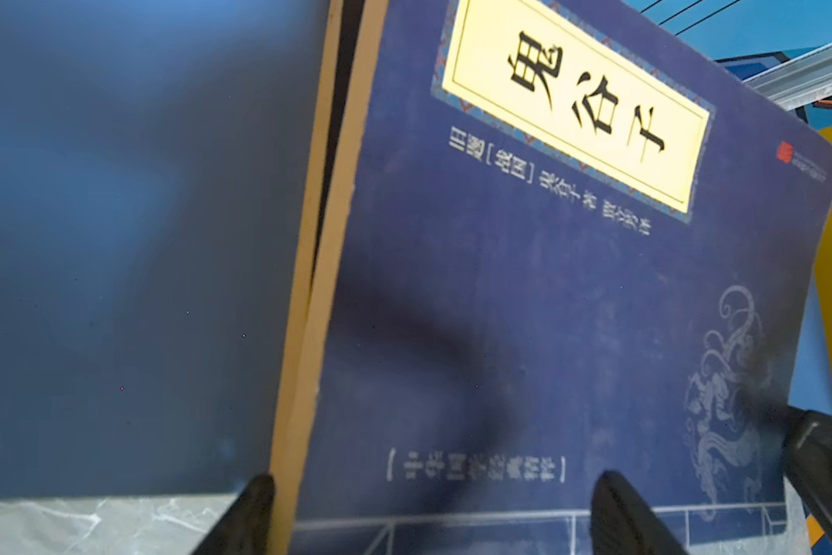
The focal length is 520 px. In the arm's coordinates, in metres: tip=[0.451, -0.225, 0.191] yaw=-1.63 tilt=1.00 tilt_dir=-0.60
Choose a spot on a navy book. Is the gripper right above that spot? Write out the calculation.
Navy book: pixel (559, 274)
Where the gripper would land: (429, 506)
Offset right in the picture ≈ 0.032 m
Offset up in the picture ≈ 0.043 m
Picture right, in the arm's axes = (cos(yaw), sin(yaw)) = (cos(-1.63), sin(-1.63)) = (-0.059, -0.998)
Picture up, in the arm's axes = (-sin(yaw), cos(yaw)) = (0.998, -0.059)
Move = offset right × picture right + offset up × picture up = 0.032 × (-0.059, -0.998) + 0.043 × (0.998, -0.059) = (0.041, -0.034) m
Goal = tip + move = (0.451, -0.225) + (0.041, -0.034) = (0.492, -0.259) m
Length of the move = √(0.041² + (-0.034)²) = 0.053 m
Lined up (within 0.02 m)? 0.053 ≥ 0.02, so no
